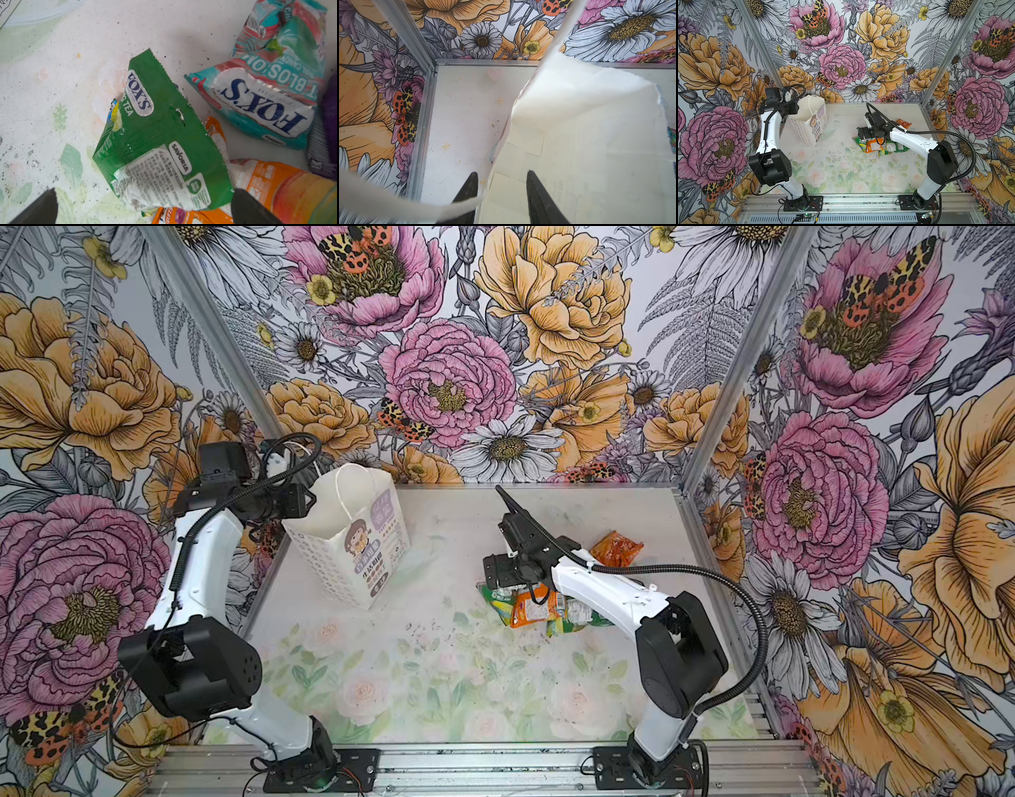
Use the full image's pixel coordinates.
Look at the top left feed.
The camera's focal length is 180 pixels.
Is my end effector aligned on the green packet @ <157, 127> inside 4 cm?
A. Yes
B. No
A
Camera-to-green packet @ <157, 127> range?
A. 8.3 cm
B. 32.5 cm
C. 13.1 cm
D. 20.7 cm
C
